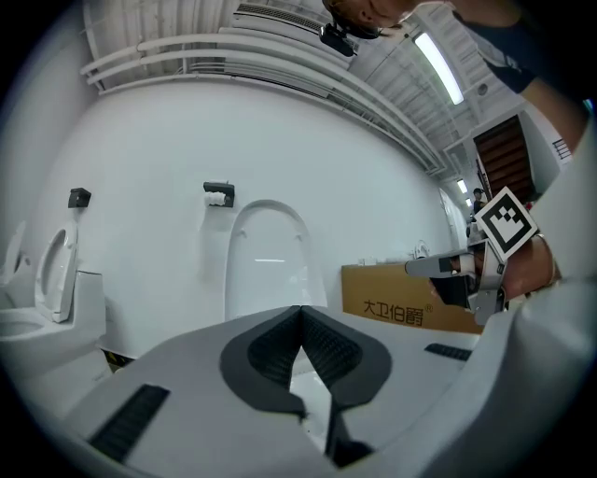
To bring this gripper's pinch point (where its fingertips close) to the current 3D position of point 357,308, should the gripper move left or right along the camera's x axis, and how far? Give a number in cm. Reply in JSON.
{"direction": "right", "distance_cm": 34.8}

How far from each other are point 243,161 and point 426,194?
3098 mm

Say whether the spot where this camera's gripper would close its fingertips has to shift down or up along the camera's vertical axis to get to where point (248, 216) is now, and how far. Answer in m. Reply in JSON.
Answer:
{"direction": "up", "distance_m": 0.152}

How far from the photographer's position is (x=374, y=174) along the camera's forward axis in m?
1.420

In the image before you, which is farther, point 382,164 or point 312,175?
point 382,164

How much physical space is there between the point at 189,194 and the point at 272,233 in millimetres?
571

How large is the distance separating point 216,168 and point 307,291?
0.893 m

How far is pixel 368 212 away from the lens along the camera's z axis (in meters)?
1.222

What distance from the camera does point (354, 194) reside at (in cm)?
119.4

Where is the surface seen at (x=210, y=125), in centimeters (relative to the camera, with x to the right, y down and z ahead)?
(-67.9, -86.8, 80.2)

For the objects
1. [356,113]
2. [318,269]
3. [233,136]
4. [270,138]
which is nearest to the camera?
[318,269]

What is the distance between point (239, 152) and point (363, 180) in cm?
115.5

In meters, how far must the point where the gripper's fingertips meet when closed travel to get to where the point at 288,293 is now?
0.455

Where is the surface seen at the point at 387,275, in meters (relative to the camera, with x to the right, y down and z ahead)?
(0.430, 0.180, 0.612)

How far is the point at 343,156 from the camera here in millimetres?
1269

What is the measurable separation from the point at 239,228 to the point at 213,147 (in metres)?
0.729

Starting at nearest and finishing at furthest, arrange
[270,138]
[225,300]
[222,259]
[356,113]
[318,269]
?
[225,300] < [318,269] < [222,259] < [270,138] < [356,113]

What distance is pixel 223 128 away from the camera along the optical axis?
0.840 metres

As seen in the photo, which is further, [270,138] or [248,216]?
[270,138]

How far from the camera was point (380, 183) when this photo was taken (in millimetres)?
1422

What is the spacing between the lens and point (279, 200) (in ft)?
2.938

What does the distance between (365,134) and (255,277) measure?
2.220 m

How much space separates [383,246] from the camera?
1.213 metres

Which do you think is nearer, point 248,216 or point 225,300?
point 225,300

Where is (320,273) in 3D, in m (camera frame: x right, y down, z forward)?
(0.087, 0.141, 0.570)

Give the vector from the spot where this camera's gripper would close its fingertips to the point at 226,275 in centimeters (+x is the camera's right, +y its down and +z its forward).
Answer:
(-24.6, 6.8, 31.4)

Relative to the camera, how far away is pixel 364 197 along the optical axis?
1241 millimetres
